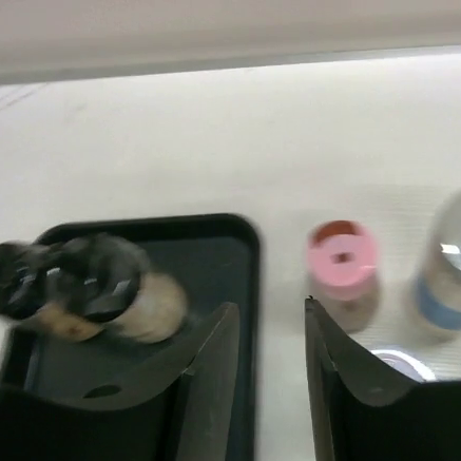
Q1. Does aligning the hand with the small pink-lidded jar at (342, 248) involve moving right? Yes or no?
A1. Yes.

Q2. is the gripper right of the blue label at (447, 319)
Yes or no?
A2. No.

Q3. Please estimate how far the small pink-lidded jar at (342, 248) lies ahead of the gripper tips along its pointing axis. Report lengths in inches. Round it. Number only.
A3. 4

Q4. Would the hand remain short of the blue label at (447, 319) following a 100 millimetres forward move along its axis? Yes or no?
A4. No.

